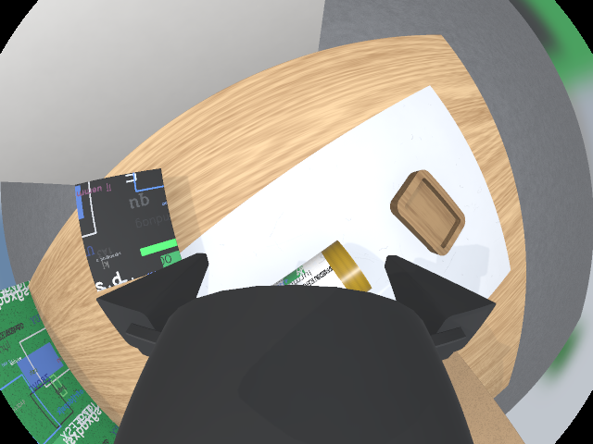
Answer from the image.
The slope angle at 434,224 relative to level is 0 degrees.
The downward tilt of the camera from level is 86 degrees.
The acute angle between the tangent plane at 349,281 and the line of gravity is 88 degrees.
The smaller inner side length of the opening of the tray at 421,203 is 3.4 cm.
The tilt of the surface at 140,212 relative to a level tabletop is 47 degrees.
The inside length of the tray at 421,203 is 6.1 cm.
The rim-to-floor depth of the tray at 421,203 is 0.8 cm.
